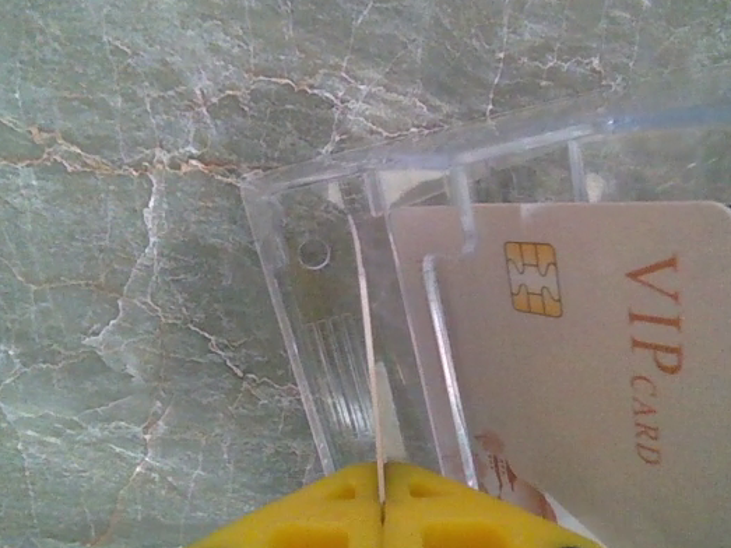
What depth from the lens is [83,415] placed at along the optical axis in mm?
123

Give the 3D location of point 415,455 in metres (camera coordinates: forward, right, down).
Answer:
(0.128, 0.012, 0.043)

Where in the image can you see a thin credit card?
[379,420]

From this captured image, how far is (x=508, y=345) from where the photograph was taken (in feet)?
0.284

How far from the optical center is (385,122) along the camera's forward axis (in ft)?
0.385

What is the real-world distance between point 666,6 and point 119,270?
134 mm

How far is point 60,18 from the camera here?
10.4 cm

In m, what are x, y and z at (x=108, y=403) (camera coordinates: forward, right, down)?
(0.123, -0.058, 0.029)

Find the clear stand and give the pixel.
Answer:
(336,301)

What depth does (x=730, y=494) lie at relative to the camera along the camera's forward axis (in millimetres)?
62

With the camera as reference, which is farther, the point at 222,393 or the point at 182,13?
the point at 222,393

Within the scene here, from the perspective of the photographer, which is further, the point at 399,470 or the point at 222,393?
the point at 222,393

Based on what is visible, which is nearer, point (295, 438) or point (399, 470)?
point (399, 470)

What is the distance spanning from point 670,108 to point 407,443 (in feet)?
0.331

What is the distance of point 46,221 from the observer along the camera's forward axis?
0.112 meters

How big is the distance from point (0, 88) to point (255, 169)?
49 mm

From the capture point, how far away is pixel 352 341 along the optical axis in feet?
0.421

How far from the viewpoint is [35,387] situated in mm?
120

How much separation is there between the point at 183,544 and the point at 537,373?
10.3cm
